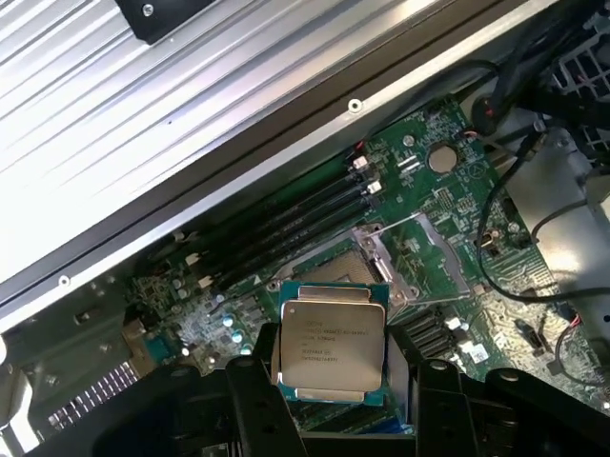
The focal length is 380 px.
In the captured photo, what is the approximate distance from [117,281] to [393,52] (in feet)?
0.776

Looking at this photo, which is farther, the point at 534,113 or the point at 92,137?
the point at 92,137

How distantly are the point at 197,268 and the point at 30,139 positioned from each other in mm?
205

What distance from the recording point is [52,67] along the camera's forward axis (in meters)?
0.330

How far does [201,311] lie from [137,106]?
185 millimetres

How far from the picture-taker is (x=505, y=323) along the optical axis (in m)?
0.282

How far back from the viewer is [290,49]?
11.90 inches

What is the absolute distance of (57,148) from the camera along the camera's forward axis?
33.4cm

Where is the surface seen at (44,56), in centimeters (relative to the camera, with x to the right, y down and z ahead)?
(-23.2, -15.7, 33.0)

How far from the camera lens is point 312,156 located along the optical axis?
245 mm

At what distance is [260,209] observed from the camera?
0.297 meters

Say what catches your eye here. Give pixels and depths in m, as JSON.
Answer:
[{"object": "motherboard", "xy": [435, 205], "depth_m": 0.282}, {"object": "cpu", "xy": [331, 345], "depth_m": 0.137}]

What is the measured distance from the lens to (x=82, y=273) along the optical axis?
0.507 feet

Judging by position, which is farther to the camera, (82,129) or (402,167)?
(82,129)

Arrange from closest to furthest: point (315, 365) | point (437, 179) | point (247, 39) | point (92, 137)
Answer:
point (315, 365) < point (437, 179) < point (247, 39) < point (92, 137)

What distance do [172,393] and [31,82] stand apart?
36.7cm

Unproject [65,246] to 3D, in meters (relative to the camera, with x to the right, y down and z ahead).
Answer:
(-0.098, 0.005, 0.152)

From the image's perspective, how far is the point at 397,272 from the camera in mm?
280
